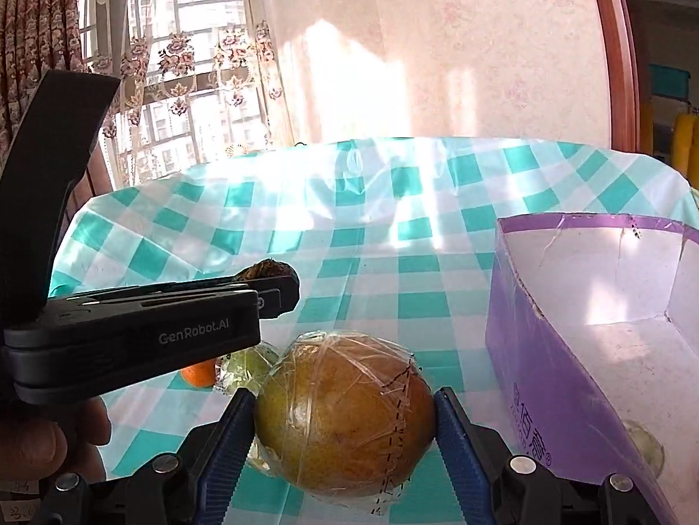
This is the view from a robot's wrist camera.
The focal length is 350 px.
By my estimate, the purple open-topped box is 29.3 cm from the camera.
Checking the small orange near (200,375) against the plastic-wrapped yellow-orange fruit near (343,409), the one with less depth is the plastic-wrapped yellow-orange fruit.
To fit around the plastic-wrapped yellow-orange fruit near (343,409), the fingers should spread 5.7 cm.
